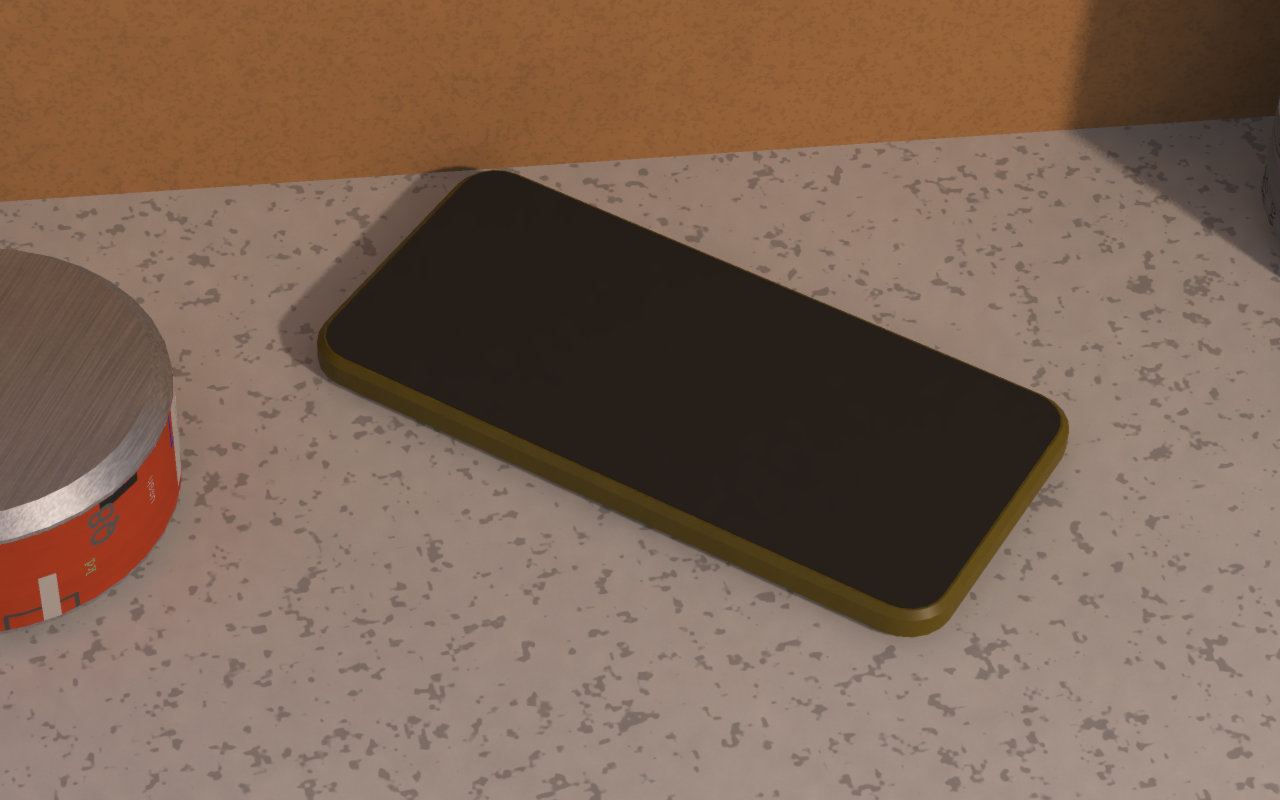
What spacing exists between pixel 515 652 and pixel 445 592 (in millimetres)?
21

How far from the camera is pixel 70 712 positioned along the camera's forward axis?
25.65 inches

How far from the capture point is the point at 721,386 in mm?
709

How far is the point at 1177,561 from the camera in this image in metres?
0.689

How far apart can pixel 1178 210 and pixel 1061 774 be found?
6.72 inches

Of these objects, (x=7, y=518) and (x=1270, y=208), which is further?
(x=1270, y=208)

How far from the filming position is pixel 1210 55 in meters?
0.773

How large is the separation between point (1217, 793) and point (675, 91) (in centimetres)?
21.3

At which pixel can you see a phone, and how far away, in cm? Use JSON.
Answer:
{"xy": [699, 399], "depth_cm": 70.6}

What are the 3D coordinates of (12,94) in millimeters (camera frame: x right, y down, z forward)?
(-139, -68, 733)

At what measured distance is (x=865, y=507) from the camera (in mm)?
685

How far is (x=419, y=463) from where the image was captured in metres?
0.702

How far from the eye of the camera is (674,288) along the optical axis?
0.730m

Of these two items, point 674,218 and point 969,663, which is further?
point 674,218

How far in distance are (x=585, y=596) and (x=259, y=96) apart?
147 mm

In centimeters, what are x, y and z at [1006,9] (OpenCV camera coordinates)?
(8.4, -8.9, 75.5)

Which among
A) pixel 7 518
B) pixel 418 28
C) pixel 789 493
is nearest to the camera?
pixel 7 518

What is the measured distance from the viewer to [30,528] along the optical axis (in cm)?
64.3
